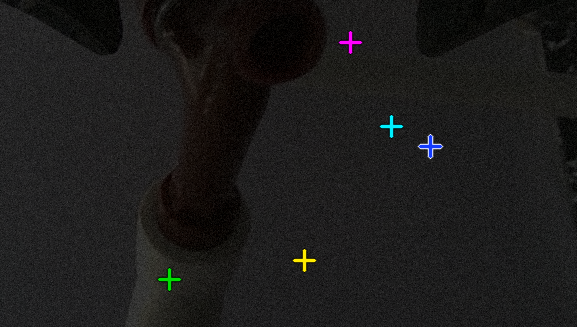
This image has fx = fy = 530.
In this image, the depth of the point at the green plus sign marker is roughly 17.4 cm.
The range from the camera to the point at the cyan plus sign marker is 65.8 cm.
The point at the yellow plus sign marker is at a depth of 57.6 cm.
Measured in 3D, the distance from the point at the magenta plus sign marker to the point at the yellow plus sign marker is 29.5 cm.
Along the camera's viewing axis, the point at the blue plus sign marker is 65.0 cm out.
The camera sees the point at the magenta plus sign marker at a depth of 69.3 cm.
